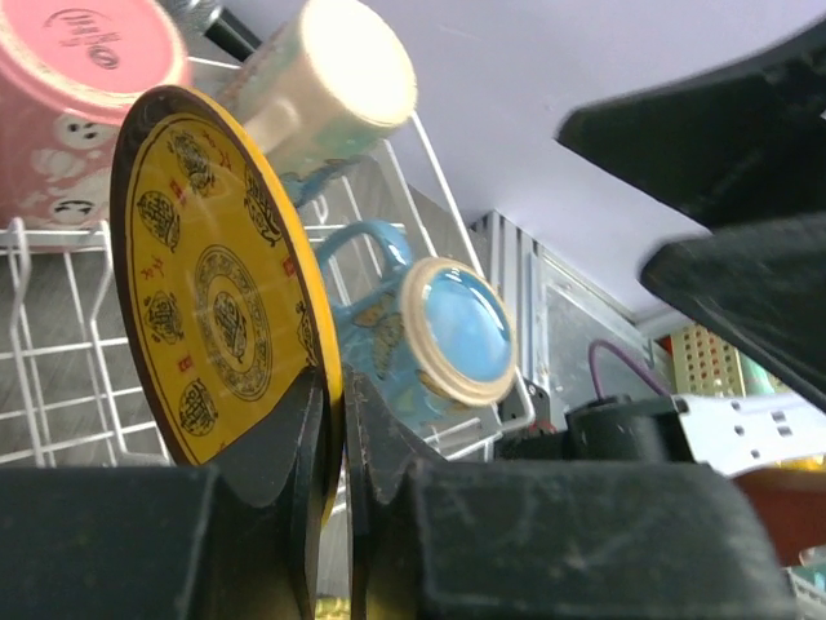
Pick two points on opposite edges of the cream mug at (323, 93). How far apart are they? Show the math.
Actual size ≈ 7.1 cm
Edge pixels: (274, 34), (369, 148)
Size in the image = √((369 − 274)² + (148 − 34)²) = 148 px
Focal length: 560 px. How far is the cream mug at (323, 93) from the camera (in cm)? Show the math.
Depth = focal length × actual size / size in the image = 560 × 7.1 / 148 = 26.9 cm
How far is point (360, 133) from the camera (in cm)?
27.5
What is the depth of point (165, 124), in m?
0.177
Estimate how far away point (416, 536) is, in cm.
3.6
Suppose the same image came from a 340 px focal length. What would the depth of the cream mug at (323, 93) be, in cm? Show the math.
Depth = focal length × actual size / size in the image = 340 × 7.1 / 148 = 16.3 cm
